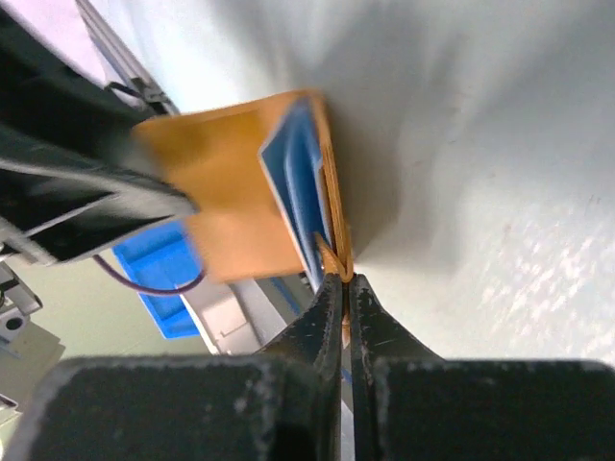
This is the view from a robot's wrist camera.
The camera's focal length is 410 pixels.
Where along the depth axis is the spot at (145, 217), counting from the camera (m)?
Maybe 0.214m.
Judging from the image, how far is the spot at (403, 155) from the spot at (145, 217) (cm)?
About 13.2cm.
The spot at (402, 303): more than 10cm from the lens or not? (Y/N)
Y.
